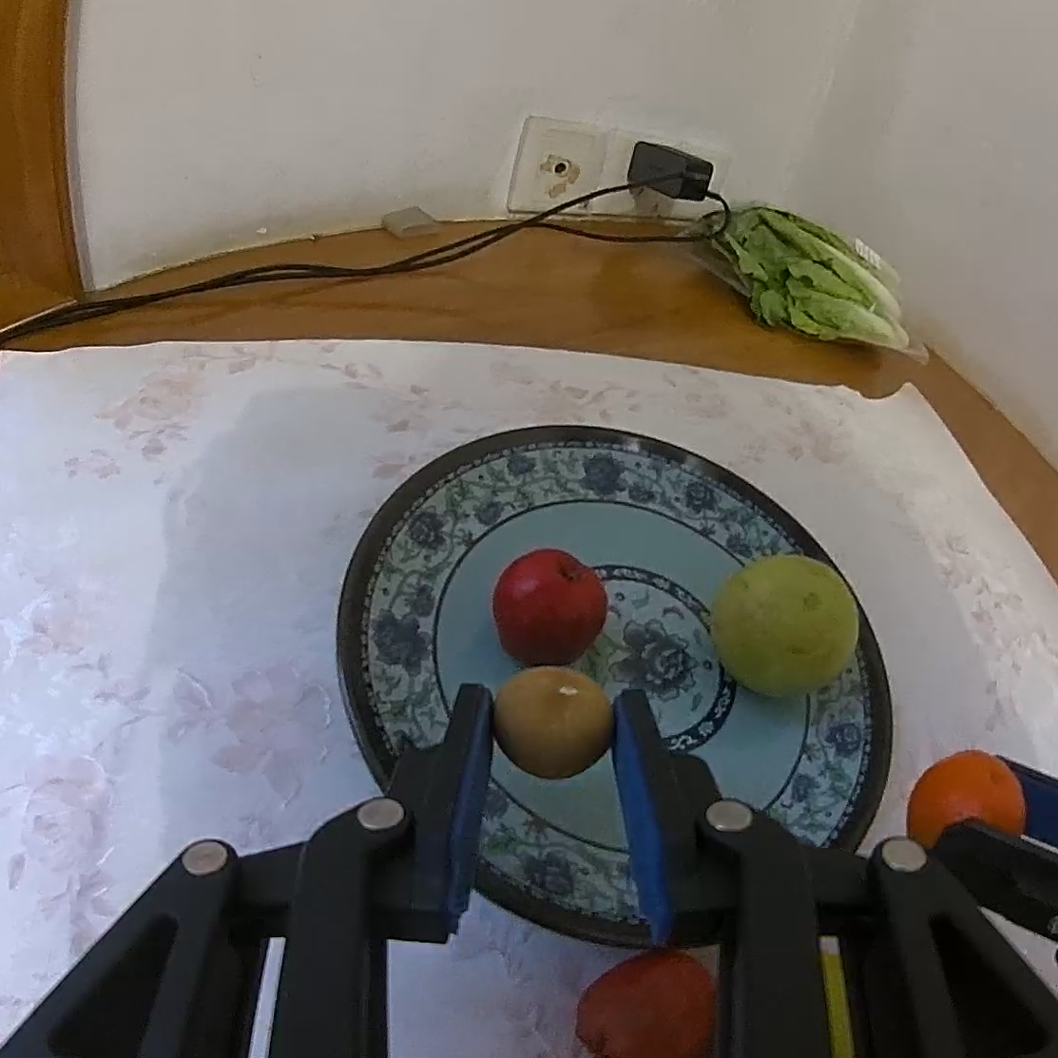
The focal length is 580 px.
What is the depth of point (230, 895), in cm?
6.0
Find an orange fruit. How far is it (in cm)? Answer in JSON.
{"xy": [963, 786], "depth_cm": 10.7}
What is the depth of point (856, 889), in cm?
6.5
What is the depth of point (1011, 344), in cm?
46.3
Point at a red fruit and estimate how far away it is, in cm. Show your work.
Pixel: (547, 602)
Edges: (491, 606), (606, 606)
Span in pixels = 606 - 491 = 115 px
Real span ≈ 3.1 cm
Distance = focal length · real span / span in pixels = 580 · 3.1 / 115 = 15.6 cm
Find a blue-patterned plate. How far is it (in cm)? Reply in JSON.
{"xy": [646, 511], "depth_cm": 21.7}
